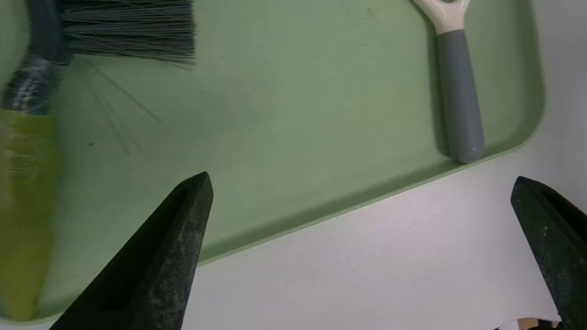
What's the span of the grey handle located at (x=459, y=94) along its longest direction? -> around 3.3 inches
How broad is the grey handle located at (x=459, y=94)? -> around 0.9 inches
